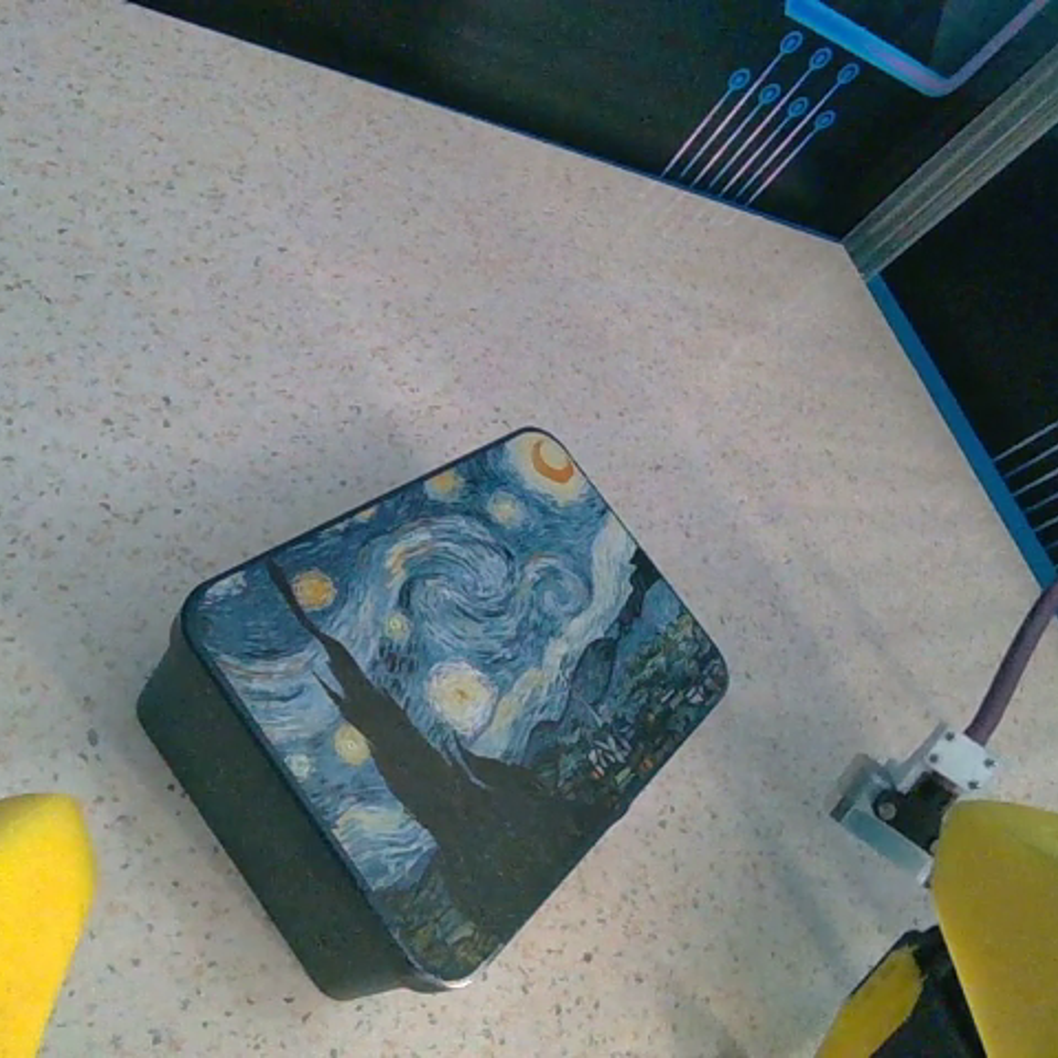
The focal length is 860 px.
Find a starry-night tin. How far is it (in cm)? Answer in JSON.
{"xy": [406, 710], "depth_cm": 25.1}
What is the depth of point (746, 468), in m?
0.55
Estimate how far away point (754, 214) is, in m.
0.77
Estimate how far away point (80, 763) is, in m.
0.27
